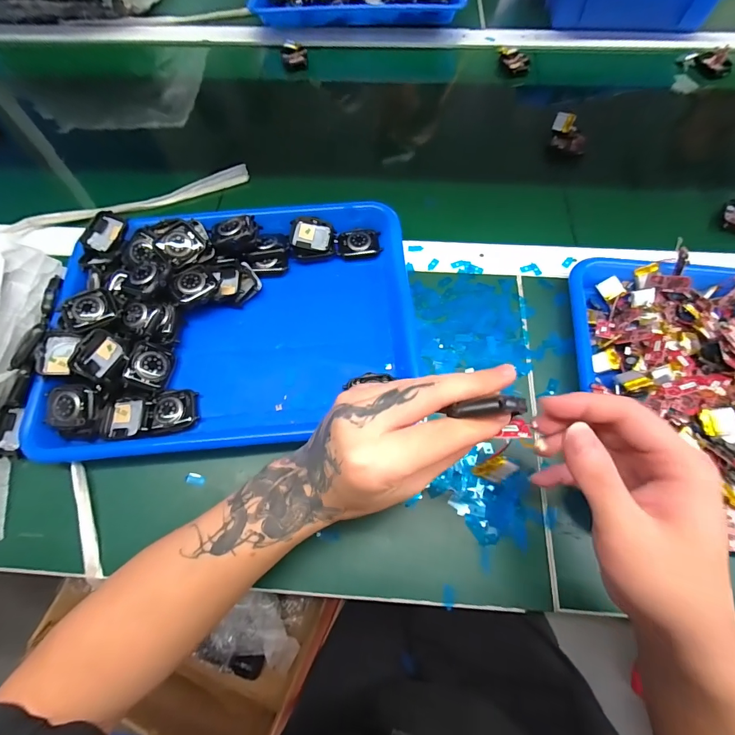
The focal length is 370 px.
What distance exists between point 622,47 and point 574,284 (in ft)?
1.573

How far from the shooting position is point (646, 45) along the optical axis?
0.544 metres

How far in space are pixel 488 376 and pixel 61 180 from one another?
103.1cm

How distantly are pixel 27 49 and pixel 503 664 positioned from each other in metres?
1.138

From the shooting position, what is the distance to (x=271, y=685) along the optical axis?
79.3cm

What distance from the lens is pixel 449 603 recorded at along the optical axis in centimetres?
27.3

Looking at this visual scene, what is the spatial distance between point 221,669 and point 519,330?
936 millimetres

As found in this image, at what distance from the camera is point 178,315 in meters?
0.351

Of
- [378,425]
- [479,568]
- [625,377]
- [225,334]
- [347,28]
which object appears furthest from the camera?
[347,28]

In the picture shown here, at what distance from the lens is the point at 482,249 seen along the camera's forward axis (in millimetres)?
402

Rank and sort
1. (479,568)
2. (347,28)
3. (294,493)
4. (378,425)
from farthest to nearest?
(347,28), (479,568), (294,493), (378,425)

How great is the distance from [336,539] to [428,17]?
28.04 inches

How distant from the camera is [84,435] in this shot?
31.6 cm

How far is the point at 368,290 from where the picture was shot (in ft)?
1.246

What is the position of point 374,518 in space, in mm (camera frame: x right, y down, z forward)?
(6, 124, 304)

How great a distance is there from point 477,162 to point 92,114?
884mm

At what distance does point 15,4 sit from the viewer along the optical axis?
1.920 feet

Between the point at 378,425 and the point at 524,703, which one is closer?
the point at 378,425

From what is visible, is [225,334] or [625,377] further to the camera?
[225,334]

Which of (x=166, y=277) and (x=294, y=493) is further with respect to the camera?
(x=166, y=277)

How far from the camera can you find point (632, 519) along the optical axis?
0.182m

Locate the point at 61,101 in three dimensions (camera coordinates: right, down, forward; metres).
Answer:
(-0.581, -0.504, 0.700)

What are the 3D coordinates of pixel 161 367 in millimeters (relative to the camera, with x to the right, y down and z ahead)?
(-186, 0, 333)
